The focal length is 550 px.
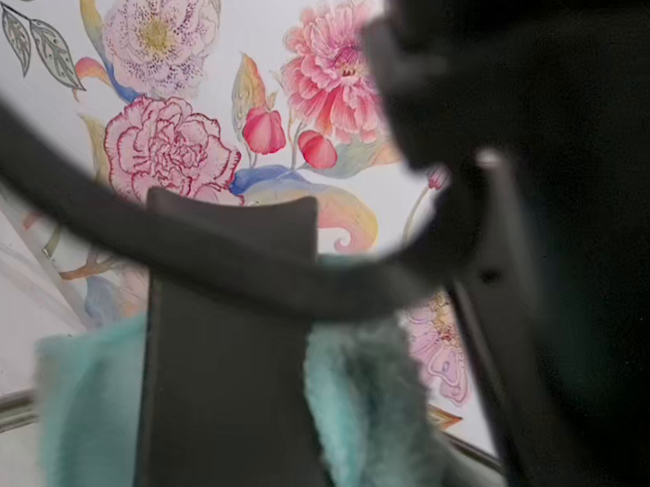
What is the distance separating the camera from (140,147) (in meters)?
0.54

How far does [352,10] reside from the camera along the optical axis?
48.6cm

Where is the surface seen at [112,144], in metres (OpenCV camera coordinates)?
(-0.220, -0.095, 0.542)

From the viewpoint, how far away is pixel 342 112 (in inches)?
19.55

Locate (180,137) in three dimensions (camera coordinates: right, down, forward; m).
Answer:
(-0.144, -0.096, 0.528)

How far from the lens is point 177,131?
0.53 meters

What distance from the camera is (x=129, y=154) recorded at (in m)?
0.54

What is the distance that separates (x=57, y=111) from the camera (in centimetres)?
55.0

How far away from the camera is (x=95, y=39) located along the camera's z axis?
53.4cm

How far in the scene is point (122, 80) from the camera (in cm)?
53.3

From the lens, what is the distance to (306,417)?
0.08 meters

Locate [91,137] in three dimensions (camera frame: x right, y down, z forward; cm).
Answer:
(-24.3, -10.2, 54.6)
